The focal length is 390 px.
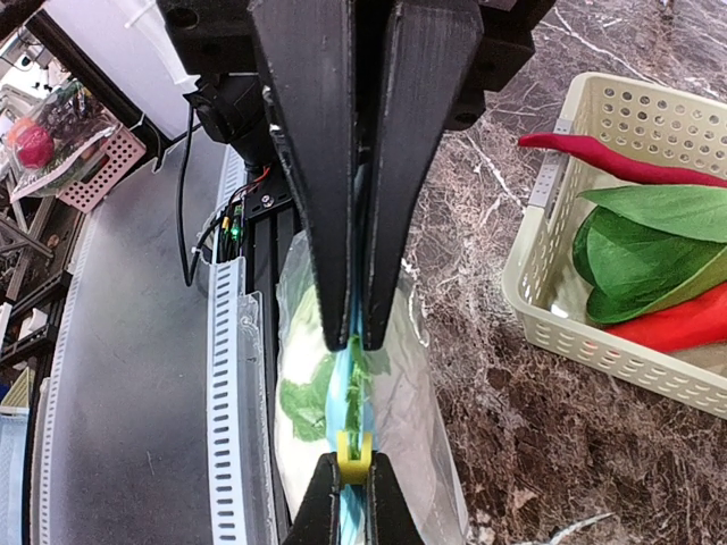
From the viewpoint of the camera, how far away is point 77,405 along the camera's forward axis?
0.421m

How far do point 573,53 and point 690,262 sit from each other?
0.323 metres

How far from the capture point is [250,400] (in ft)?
1.049

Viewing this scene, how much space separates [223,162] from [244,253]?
7.53 inches

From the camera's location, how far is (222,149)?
54.4cm

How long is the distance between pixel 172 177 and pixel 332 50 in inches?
23.49

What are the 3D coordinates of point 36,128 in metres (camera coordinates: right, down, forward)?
(-0.548, -0.251, 0.489)

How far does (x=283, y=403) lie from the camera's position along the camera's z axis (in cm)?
10.3

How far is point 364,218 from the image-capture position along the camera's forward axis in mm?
85

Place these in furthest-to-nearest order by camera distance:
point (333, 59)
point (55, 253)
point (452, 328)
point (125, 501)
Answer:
point (55, 253) → point (125, 501) → point (452, 328) → point (333, 59)

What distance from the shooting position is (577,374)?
0.228 m

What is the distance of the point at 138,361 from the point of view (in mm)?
406

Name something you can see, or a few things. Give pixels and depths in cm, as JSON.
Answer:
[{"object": "slider", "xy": [353, 455], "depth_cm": 8.7}, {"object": "red chilli", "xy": [613, 159], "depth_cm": 21.0}, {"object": "pale basket", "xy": [545, 285], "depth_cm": 25.4}]

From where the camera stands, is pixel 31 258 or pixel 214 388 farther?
pixel 31 258

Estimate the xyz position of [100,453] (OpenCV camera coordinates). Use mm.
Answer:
(-302, 216, 364)

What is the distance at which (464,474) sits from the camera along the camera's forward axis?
8.99 inches

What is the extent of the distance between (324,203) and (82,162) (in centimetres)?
71.8

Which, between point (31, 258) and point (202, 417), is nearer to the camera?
point (202, 417)
